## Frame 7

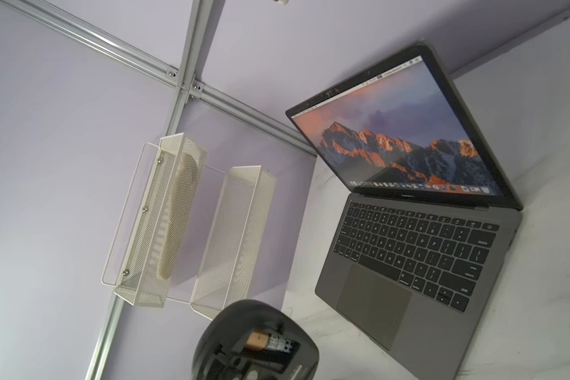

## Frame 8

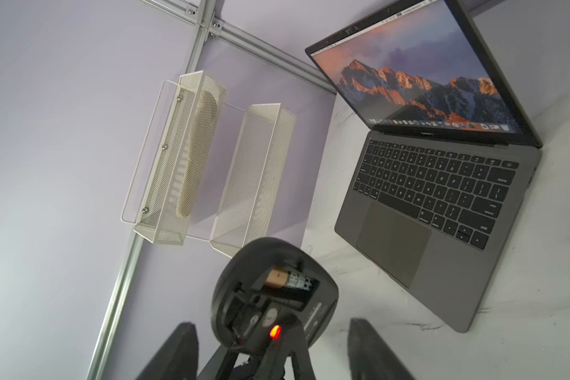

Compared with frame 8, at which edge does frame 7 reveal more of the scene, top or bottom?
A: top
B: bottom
A: top
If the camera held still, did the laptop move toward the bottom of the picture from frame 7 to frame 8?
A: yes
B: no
B: no
